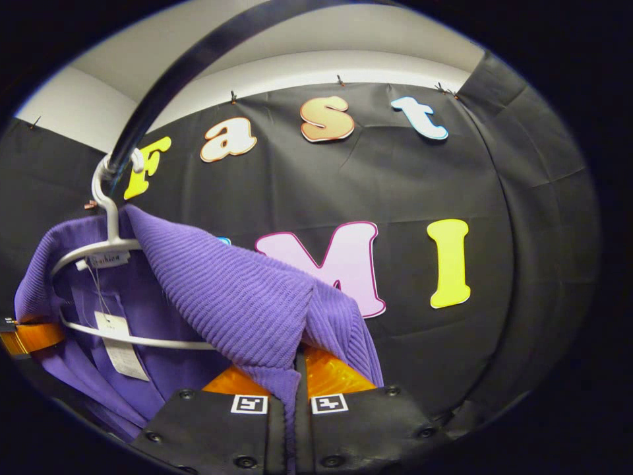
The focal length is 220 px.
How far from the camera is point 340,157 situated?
626 mm

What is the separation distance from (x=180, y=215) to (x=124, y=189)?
46.5cm

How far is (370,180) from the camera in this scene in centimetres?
60.4

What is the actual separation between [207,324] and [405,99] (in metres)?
1.033

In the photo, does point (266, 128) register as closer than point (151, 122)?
No

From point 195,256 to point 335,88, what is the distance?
0.964 meters

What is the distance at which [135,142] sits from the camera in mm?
86

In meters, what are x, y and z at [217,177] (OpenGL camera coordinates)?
(-0.330, 0.239, -0.639)

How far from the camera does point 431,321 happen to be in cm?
50.9

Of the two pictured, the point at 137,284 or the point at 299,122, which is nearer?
the point at 137,284

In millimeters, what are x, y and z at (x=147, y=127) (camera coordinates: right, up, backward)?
(-97, 78, -79)

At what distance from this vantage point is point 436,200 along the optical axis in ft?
1.898

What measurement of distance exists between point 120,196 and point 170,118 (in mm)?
826

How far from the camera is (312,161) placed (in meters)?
0.627

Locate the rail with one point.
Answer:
[180,72]

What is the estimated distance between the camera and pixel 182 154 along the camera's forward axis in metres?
0.671

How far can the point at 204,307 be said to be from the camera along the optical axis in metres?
0.085
